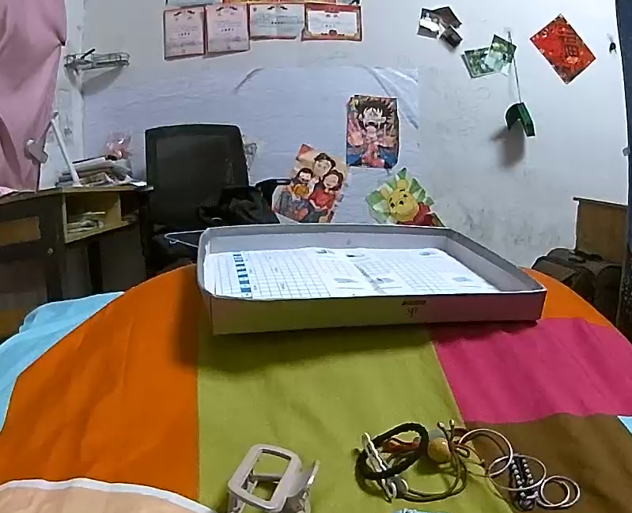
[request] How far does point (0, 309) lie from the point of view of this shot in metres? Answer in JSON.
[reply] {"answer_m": 1.20}
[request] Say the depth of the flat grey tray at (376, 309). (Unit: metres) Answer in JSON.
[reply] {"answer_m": 0.43}
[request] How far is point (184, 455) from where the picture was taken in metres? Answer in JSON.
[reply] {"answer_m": 0.32}
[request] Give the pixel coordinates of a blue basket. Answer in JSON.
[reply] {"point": null}
